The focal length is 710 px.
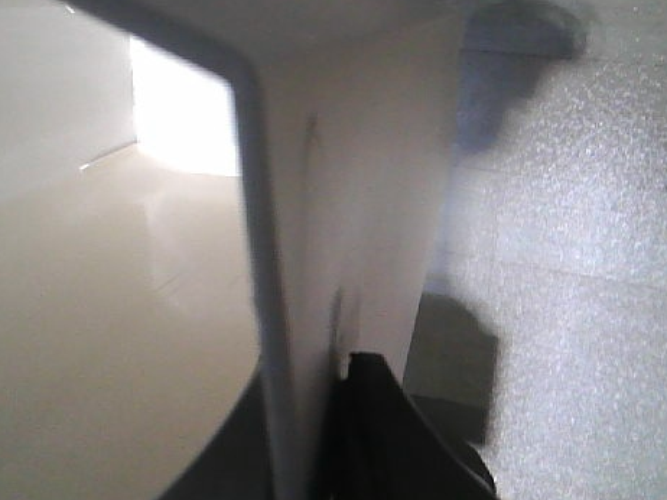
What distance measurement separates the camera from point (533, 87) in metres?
0.738

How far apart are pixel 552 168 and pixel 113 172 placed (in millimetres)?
445

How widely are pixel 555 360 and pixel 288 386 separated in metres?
0.706

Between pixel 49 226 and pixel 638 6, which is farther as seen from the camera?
pixel 638 6

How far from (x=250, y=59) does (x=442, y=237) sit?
0.700 metres

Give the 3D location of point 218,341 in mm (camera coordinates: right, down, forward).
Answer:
(-60, 48, 376)

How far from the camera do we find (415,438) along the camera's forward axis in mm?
87

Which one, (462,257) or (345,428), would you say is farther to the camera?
(462,257)

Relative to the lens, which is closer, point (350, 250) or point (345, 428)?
point (345, 428)

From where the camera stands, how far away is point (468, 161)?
2.499ft

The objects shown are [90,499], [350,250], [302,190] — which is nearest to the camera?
[302,190]

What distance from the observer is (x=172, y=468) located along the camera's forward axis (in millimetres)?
259

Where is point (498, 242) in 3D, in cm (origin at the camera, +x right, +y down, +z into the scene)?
(17.4, -0.9, 75.8)

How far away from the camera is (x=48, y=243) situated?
0.398 m

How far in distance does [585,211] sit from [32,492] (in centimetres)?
61.7

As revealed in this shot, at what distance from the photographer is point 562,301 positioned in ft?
2.441

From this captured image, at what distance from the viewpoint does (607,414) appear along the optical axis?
2.423 feet

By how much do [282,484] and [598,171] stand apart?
0.710 metres

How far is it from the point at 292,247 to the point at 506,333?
2.281ft

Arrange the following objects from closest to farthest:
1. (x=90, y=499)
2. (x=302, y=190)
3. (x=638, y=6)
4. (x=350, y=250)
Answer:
1. (x=302, y=190)
2. (x=350, y=250)
3. (x=90, y=499)
4. (x=638, y=6)

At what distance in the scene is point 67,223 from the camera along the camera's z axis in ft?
1.388

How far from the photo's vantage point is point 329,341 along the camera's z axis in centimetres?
11.5

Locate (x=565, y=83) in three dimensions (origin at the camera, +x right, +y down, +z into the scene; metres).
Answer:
(0.235, -0.170, 0.730)
